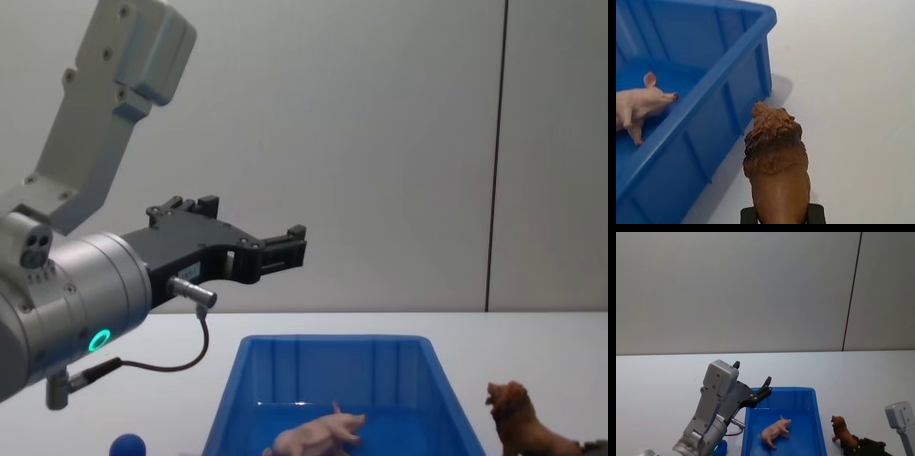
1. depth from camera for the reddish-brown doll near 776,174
16.2 centimetres
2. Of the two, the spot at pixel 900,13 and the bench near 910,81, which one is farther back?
The spot at pixel 900,13
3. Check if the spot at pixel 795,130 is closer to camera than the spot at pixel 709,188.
Yes
